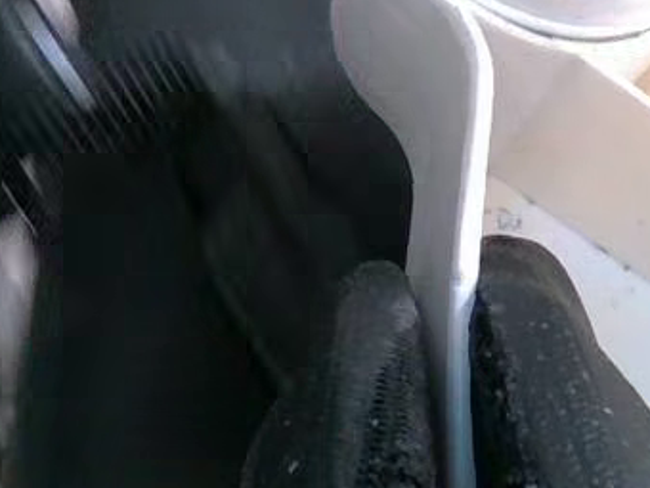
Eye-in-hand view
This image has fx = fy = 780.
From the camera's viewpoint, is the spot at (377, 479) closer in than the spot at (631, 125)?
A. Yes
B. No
A.
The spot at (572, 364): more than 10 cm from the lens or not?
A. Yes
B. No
B.
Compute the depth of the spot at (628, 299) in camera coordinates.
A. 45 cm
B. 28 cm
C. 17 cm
C.
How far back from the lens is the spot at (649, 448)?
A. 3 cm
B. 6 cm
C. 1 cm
B.
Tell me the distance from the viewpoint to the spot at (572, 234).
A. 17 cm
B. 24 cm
A.
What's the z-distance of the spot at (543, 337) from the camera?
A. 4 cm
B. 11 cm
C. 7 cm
C.
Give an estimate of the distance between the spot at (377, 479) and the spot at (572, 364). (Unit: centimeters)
2 cm
